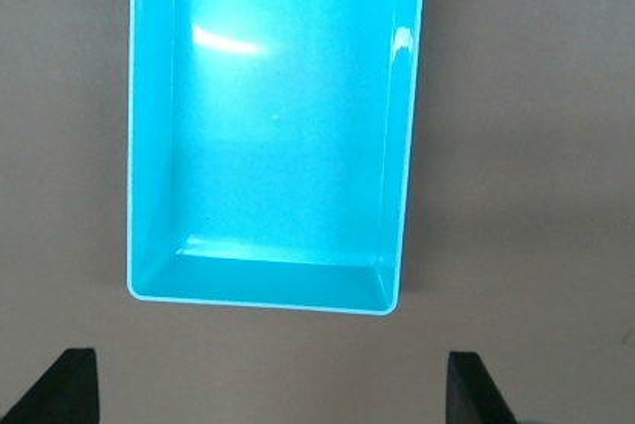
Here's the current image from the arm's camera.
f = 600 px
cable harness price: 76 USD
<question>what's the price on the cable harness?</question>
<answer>76 USD</answer>
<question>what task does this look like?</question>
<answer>Looks like the gripper is approaching an empty blue container, maybe to grab it or drop something in.</answer>
<question>gripper pushed 100 cm where it points... still short of the blue container at (282,138)? Reply YES or NO.</question>
<answer>NO.</answer>
<question>wrist cam: the blue container at (282,138) above or below the jaws' center line, how far
Give it in centimetres.</question>
<answer>up 4.6</answer>
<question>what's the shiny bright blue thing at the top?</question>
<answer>an open plastic container</answer>
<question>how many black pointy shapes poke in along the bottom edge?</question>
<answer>There are two, one on the left and one on the right.</answer>
